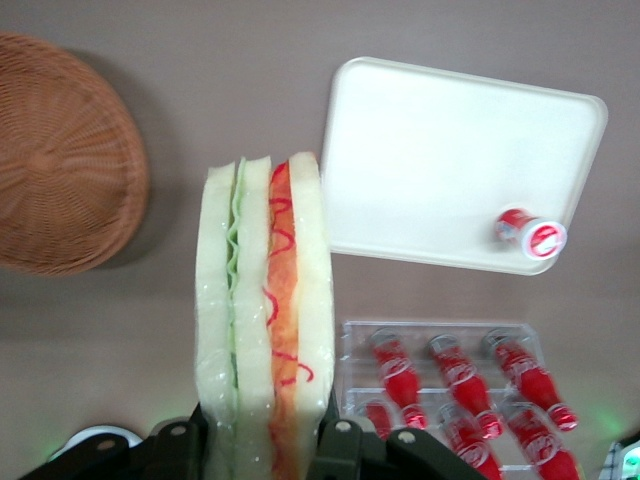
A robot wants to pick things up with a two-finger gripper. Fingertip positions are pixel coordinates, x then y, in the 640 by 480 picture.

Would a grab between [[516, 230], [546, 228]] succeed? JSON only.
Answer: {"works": false, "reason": "too_narrow"}

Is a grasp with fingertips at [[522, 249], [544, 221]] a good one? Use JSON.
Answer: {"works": false, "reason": "too_narrow"}

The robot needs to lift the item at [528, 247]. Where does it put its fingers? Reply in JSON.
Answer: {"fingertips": [[515, 257], [547, 209]]}

